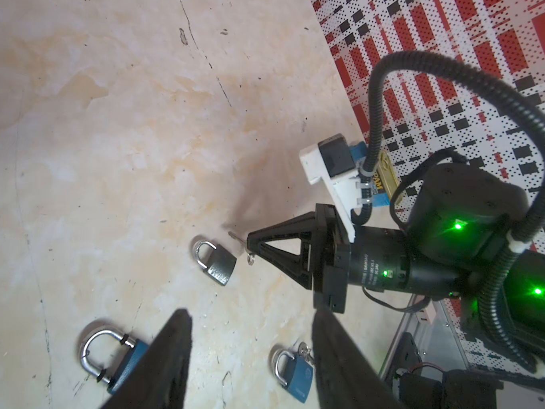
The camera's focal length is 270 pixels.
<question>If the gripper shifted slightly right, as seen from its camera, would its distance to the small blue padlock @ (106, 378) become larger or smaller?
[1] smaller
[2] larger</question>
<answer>[2]</answer>
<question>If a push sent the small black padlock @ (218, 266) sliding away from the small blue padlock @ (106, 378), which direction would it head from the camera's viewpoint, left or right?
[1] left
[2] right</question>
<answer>[2]</answer>
